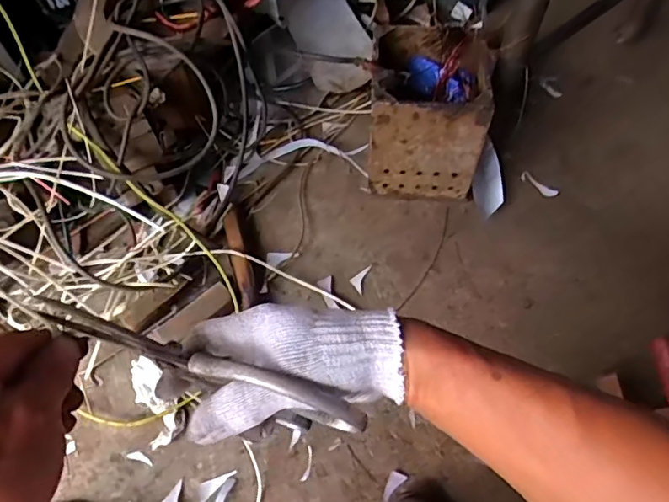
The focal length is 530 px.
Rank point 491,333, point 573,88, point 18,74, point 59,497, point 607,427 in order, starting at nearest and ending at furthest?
point 607,427
point 59,497
point 491,333
point 18,74
point 573,88

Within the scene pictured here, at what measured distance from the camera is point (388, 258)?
0.97m

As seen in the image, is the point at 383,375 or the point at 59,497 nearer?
the point at 383,375

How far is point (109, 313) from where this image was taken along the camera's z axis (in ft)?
2.91

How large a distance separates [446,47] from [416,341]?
27.61 inches

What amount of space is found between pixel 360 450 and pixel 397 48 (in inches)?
26.37

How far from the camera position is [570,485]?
11.52 inches

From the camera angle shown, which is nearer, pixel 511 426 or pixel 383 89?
pixel 511 426

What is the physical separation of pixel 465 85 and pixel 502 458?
29.31 inches

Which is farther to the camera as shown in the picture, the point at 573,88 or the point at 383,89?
the point at 573,88

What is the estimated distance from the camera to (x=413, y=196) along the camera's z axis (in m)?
1.00

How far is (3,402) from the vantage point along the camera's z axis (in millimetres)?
240

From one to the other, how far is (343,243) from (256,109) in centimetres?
35.4

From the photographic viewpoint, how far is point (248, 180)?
1033 millimetres

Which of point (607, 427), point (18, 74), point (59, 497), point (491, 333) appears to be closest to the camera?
point (607, 427)

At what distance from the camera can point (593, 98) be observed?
108.5cm

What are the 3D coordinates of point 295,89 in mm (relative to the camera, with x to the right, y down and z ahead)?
(-83, -341, 1119)

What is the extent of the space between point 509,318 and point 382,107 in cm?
40.2

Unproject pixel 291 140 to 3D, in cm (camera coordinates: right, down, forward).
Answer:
(-8.9, -22.8, 109.2)

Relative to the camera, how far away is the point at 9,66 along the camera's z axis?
1.00 m

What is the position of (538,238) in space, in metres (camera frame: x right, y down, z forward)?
(0.374, -0.022, 0.970)

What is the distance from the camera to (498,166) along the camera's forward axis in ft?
3.31

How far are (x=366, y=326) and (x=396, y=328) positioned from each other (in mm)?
18
